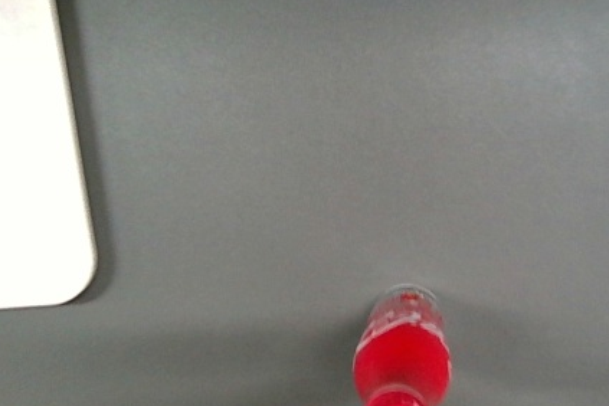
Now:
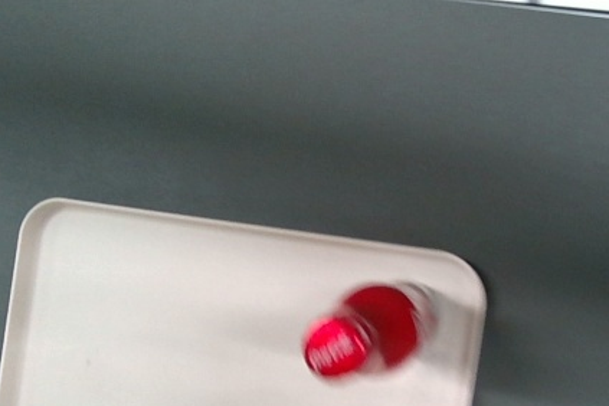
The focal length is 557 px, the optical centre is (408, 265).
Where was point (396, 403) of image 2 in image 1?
out of view
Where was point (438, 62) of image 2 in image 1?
out of view
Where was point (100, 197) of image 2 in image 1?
out of view
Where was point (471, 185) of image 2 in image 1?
out of view
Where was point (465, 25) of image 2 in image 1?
out of view
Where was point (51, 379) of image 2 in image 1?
out of view
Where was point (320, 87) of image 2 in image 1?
out of view
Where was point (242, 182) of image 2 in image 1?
out of view
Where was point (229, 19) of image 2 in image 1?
out of view
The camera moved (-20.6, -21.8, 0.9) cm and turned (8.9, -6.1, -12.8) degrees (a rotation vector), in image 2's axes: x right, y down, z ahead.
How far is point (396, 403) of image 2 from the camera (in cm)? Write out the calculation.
Match in image 1: out of view, so can't triangulate
Depth by eye ≈ 41.0 cm
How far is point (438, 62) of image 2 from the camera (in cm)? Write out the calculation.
Match in image 1: out of view, so can't triangulate
Depth by eye ≈ 41.5 cm
